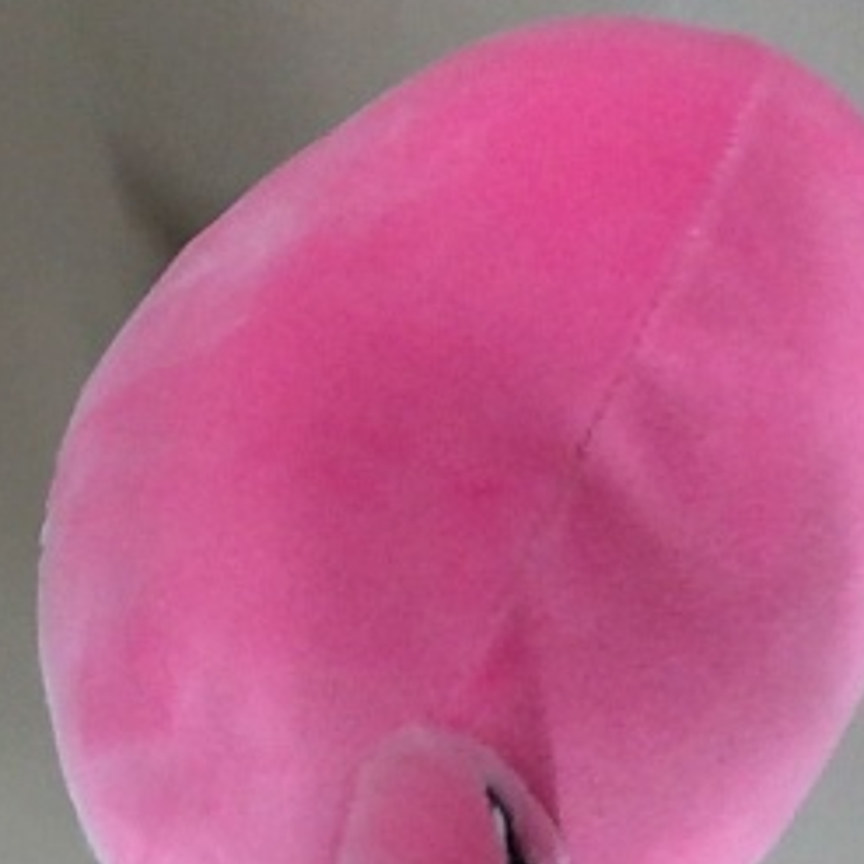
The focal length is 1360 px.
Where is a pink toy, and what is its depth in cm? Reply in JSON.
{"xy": [508, 459], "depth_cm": 16.3}
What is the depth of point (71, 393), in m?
0.592
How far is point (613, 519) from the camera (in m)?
0.163
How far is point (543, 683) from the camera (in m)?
0.154
